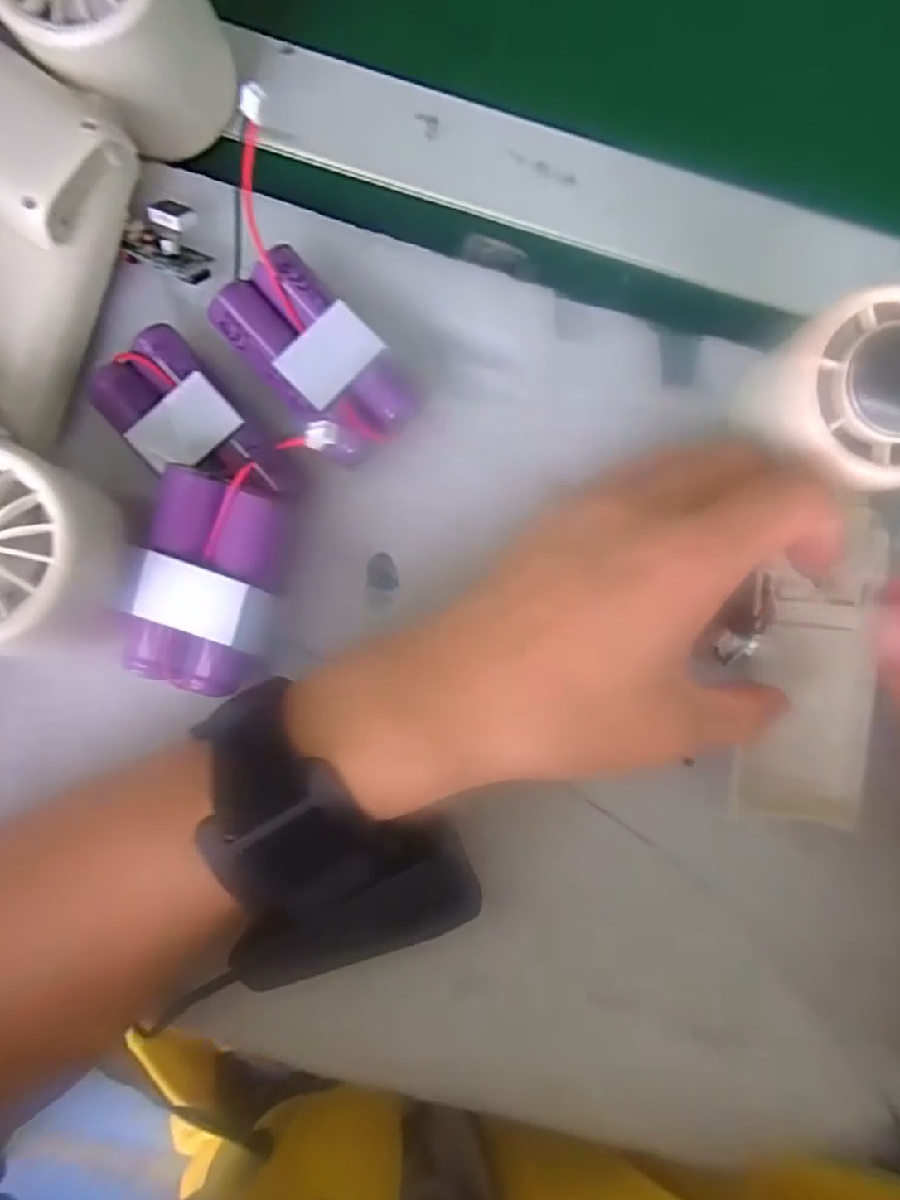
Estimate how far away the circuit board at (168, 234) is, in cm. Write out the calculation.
Endpoints: (127, 226), (214, 260)
Real span: about 3.1 cm
Apparent span = sqrt((214 - 127)^2 + (260 - 226)^2) = 93 px
Focal length: about 640 px
Distance = focal length * real span / apparent span = 640 * 3.1 / 93 = 21.3 cm
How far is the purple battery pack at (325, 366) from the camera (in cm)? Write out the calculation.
Endpoints: (254, 266), (398, 432)
Real span: about 7.3 cm
Apparent span = sqrt((398 - 254)^2 + (432 - 266)^2) = 220 px
Distance = focal length * real span / apparent span = 640 * 7.3 / 220 = 21.2 cm
